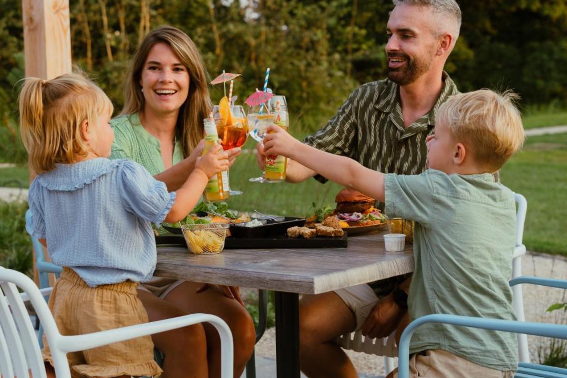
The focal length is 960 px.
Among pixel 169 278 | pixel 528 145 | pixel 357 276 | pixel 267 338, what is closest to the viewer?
pixel 357 276

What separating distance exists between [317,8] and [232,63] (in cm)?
157

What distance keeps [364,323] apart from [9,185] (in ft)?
19.2

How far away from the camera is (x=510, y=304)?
2422 millimetres

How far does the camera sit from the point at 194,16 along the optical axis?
49.4ft

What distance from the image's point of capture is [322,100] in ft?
43.4

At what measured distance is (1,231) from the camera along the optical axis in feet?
21.0

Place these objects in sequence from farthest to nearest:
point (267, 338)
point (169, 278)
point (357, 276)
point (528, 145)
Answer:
point (528, 145)
point (267, 338)
point (169, 278)
point (357, 276)

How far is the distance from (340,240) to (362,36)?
13.7 metres

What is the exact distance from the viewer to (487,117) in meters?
2.33

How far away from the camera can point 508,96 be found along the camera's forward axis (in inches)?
102

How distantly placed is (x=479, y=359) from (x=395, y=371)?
0.24 meters

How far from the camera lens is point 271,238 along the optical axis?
2.65m

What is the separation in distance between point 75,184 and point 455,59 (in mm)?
20249

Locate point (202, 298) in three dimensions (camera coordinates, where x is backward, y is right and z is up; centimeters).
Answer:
(-290, -24, -33)

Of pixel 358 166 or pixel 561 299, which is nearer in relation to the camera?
pixel 358 166

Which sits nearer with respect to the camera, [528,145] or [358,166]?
[358,166]

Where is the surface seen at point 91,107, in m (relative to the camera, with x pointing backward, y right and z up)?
(-2.41, -0.49, 0.21)

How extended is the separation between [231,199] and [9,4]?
11.8 metres

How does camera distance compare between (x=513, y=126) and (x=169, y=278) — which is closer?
(x=513, y=126)

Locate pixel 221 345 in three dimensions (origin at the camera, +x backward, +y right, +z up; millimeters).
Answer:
(-2464, -159, -403)

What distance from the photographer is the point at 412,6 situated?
302 centimetres

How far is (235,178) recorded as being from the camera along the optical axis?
234 inches
